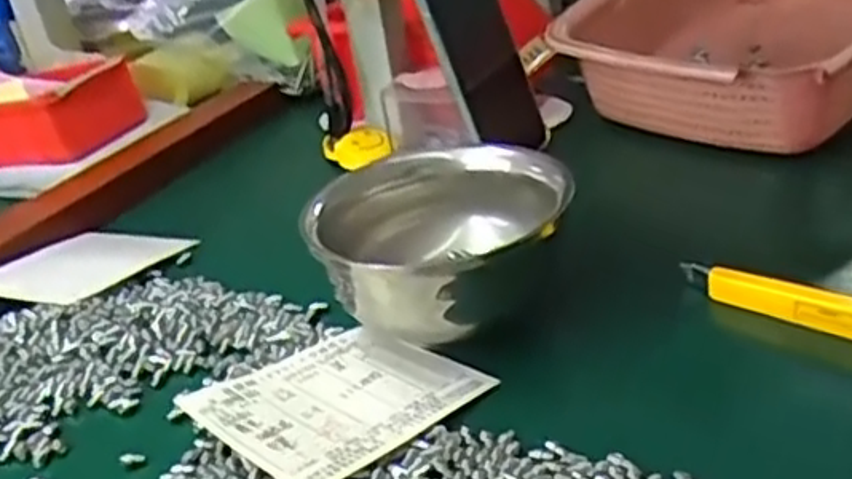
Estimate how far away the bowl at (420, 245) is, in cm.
44.2
